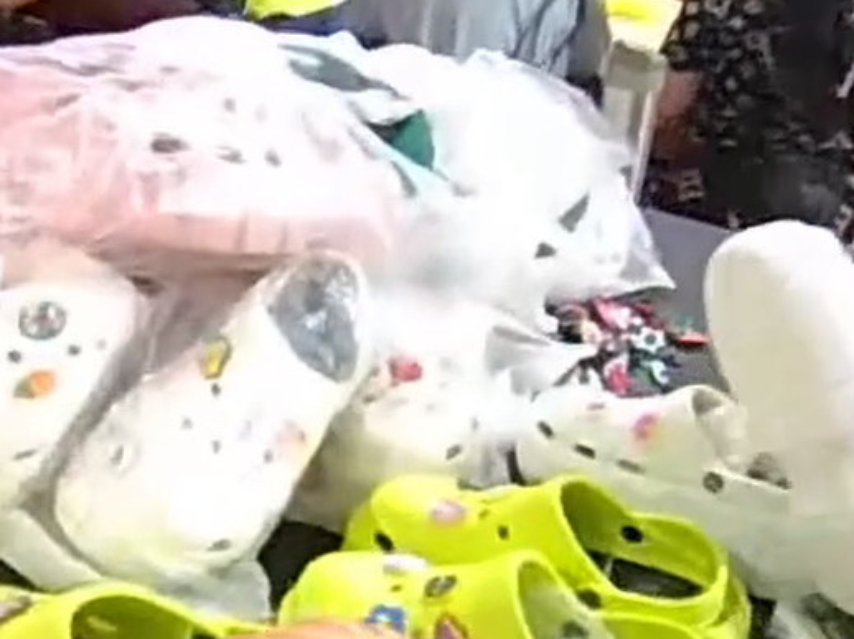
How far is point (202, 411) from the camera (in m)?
0.73
